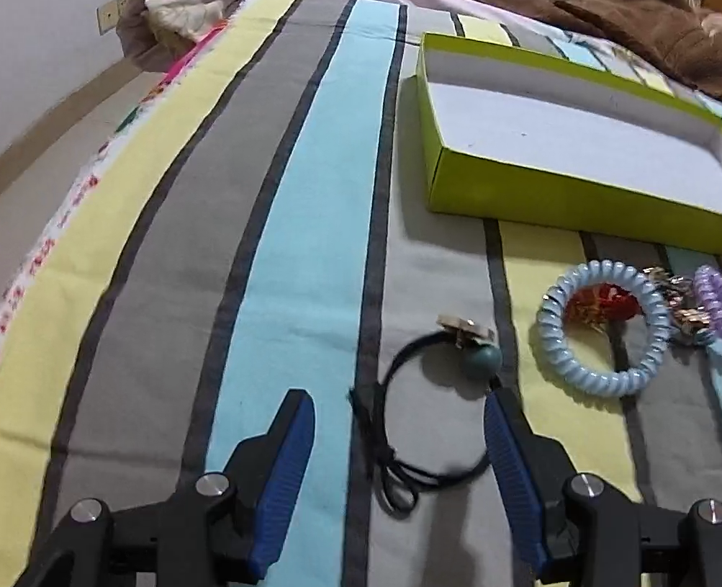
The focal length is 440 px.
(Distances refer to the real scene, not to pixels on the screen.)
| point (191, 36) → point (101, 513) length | 0.642 m |
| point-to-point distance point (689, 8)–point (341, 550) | 1.026 m |
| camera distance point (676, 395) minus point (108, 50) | -0.930 m |
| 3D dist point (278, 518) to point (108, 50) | 1.507 m |
